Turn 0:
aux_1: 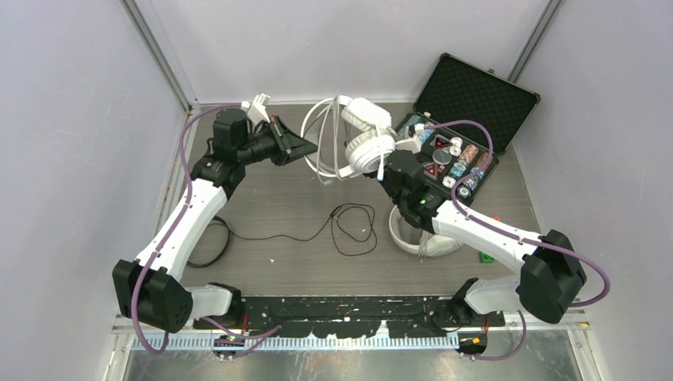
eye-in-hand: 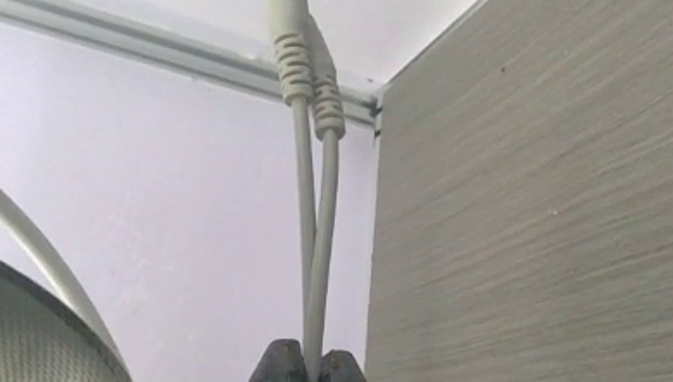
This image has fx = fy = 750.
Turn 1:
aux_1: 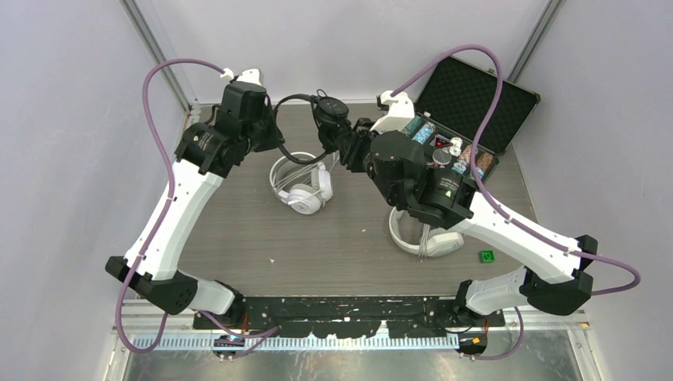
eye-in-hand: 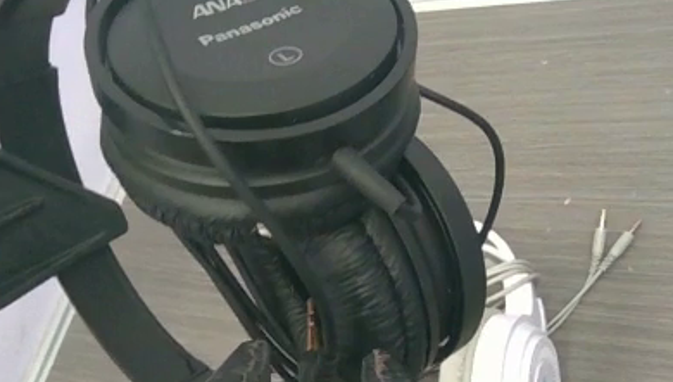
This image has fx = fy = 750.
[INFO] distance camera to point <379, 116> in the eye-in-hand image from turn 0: 892 millimetres.
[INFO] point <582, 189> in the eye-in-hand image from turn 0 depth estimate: 506 millimetres.
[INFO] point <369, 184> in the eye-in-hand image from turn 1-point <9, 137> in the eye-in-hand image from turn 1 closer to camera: Point <369, 184> in the eye-in-hand image from turn 1.
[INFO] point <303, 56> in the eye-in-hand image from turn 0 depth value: 142 millimetres.
